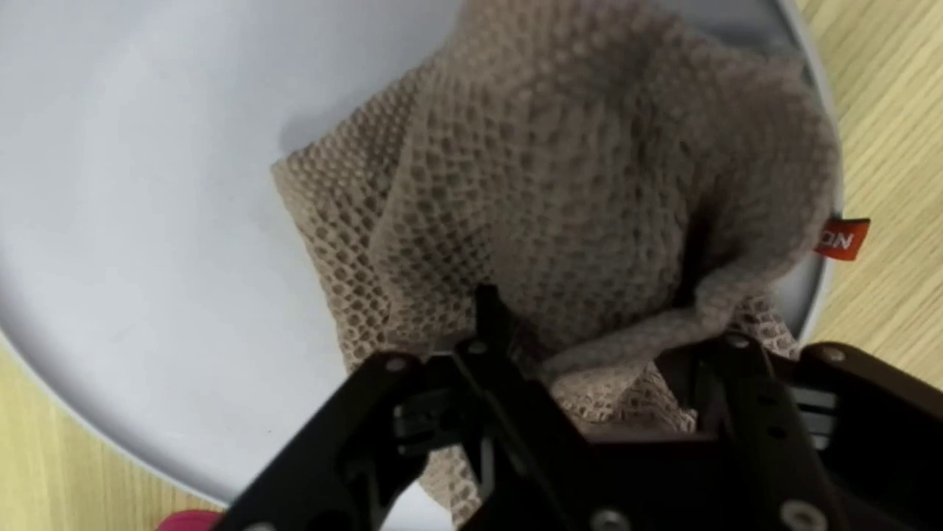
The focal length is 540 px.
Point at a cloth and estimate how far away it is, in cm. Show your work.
Position in the image: (575, 185)
Edge pixels: (317, 140), (798, 258)
Size in pixels = √((798 - 317)² + (258 - 140)²) = 495 px
Actual size ≈ 12.6 cm
Distance = focal length · actual size / size in pixels = 540 · 12.6 / 495 = 13.7 cm
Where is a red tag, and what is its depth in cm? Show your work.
Position in the image: (843, 239)
Edge pixels: (833, 259), (849, 219)
Size in pixels = √((849 - 833)² + (259 - 219)²) = 43 px
Actual size ≈ 1.2 cm
Distance = focal length · actual size / size in pixels = 540 · 1.2 / 43 = 15.1 cm
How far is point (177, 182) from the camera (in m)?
0.164
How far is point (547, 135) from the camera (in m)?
0.122
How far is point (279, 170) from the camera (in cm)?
15.1
